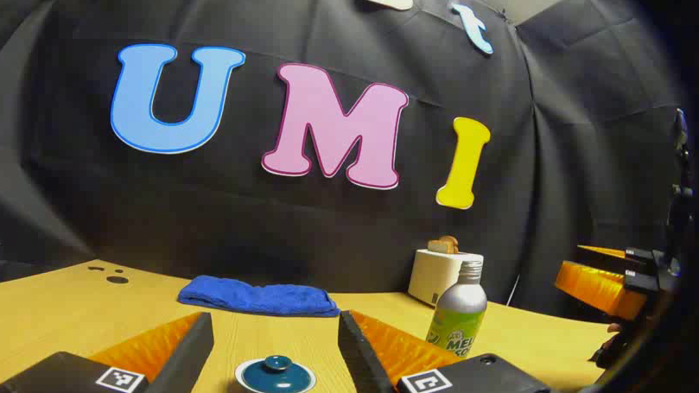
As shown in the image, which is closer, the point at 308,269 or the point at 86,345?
the point at 86,345

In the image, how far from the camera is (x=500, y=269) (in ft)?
3.102

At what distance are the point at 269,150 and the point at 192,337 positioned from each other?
0.609 meters

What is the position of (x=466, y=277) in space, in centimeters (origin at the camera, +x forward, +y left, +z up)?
(29.1, -14.0, -10.4)

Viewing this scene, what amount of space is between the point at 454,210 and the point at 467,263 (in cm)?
60.1

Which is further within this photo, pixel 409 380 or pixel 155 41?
pixel 155 41

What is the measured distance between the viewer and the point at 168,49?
1.706 feet

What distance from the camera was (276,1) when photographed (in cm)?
63.8

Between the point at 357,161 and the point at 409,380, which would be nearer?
the point at 409,380

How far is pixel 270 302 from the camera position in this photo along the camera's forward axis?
1.832 feet

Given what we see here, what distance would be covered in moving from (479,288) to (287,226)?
514mm

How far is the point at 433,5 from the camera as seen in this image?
83.8cm

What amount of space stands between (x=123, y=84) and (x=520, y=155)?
1.353 metres

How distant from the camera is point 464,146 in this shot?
0.860m

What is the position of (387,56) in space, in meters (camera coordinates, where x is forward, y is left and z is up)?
(0.781, -0.145, 0.495)

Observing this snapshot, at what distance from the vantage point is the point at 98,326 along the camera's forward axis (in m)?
0.237

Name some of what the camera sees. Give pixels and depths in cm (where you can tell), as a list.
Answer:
- small teacup (275, 382): 20.0 cm
- white toaster (442, 271): 71.0 cm
- silver water bottle (459, 309)
- folded blue cloth (257, 296): 57.9 cm

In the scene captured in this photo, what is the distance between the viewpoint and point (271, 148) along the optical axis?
26.10 inches
